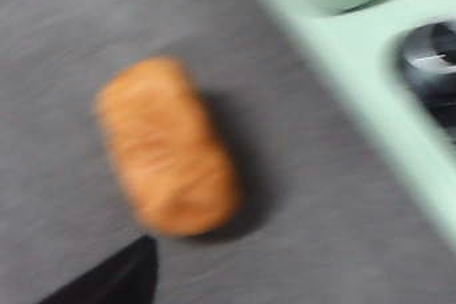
Prompt: Relative to the hand, does the orange-brown potato fall on the left or right?
Response: left

Prompt: How far should the end effector advance along its axis to be level with the orange-brown potato? Use inches. Leave out the unit.
Response: 6.0

